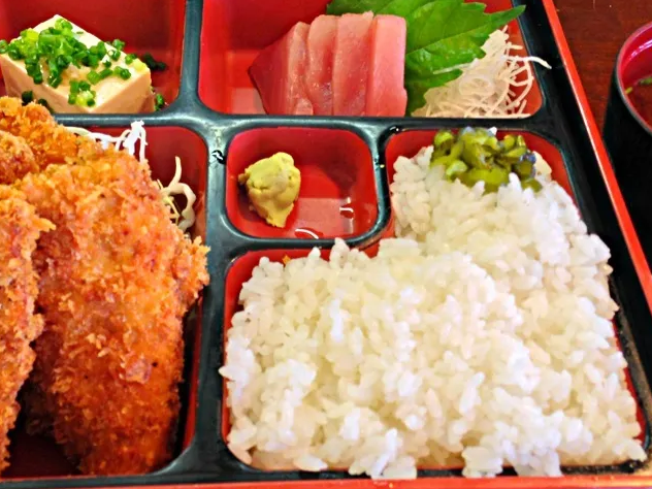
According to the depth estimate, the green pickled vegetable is 33.5 centimetres from the camera.
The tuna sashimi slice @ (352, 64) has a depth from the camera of 38.3 centimetres.
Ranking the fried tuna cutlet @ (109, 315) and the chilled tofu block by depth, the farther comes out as the chilled tofu block.
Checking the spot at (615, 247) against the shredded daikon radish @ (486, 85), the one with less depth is the spot at (615, 247).
